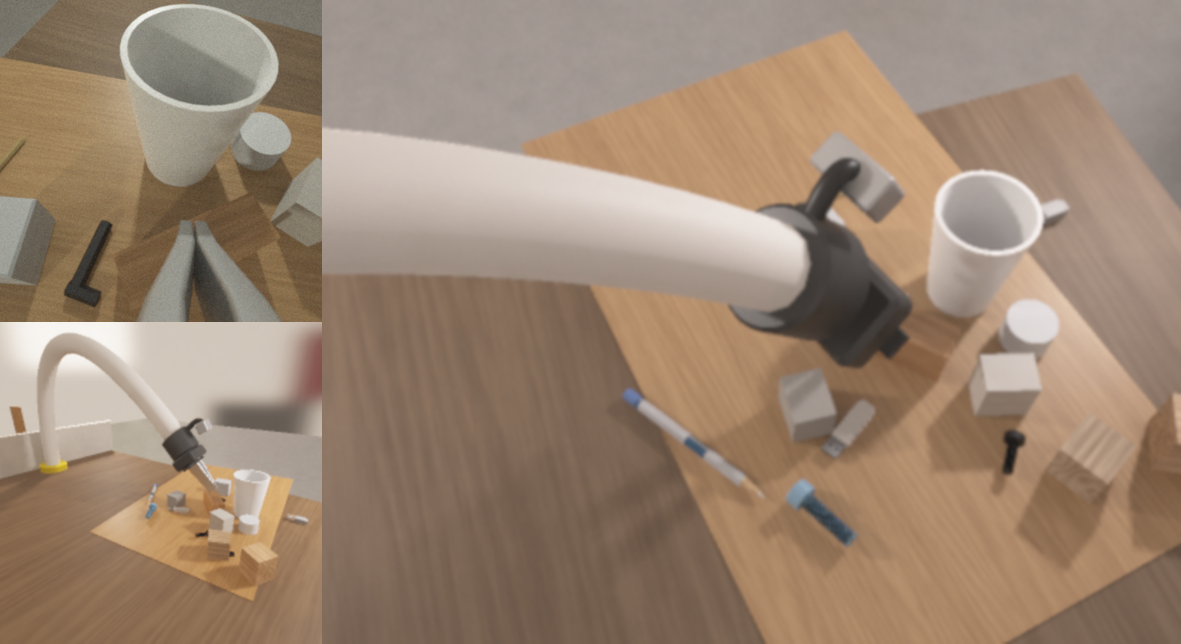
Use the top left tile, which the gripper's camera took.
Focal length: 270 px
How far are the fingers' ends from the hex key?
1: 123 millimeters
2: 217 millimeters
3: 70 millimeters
3

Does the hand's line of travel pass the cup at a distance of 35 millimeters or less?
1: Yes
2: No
2

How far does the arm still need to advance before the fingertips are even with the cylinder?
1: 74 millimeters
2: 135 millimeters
1

